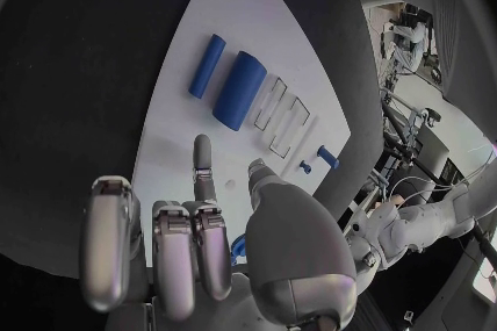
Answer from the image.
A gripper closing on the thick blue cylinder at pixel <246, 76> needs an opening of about 0.030 m.
